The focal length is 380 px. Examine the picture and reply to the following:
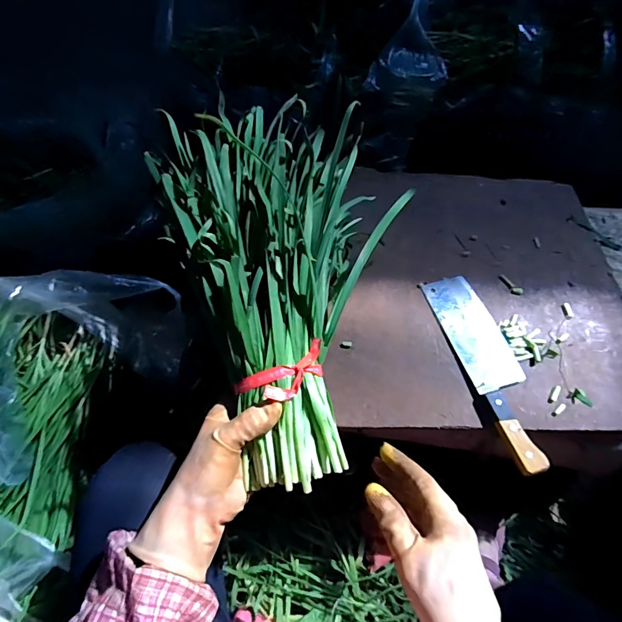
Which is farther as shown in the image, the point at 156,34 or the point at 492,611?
the point at 156,34

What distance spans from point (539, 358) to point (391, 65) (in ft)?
1.83

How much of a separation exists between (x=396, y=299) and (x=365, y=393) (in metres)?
0.15

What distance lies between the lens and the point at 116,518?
34.0cm

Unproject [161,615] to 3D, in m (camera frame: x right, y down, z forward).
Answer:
(-0.113, 0.230, 0.287)

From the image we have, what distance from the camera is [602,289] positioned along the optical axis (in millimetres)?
548

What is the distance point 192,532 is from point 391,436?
1.461 ft

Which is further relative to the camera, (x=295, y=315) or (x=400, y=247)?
(x=400, y=247)

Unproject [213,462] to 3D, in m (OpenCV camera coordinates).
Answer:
(-0.082, 0.127, 0.316)

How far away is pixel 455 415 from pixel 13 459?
2.100 feet

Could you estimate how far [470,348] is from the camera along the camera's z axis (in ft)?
1.66

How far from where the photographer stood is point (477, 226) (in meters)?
0.61

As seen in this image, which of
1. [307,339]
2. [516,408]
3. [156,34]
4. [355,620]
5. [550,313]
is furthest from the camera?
[156,34]

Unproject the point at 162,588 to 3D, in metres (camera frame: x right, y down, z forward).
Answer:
(-0.112, 0.210, 0.287)

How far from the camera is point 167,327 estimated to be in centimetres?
76.6

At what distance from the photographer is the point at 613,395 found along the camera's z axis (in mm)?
471

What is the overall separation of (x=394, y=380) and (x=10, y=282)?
0.63m

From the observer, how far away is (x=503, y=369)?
485mm

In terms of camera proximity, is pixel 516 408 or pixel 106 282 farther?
pixel 106 282

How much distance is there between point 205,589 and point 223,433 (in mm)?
124

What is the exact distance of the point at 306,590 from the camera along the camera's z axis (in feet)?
2.03

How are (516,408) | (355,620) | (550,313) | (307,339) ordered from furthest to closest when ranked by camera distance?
1. (355,620)
2. (550,313)
3. (516,408)
4. (307,339)

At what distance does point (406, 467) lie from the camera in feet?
1.16
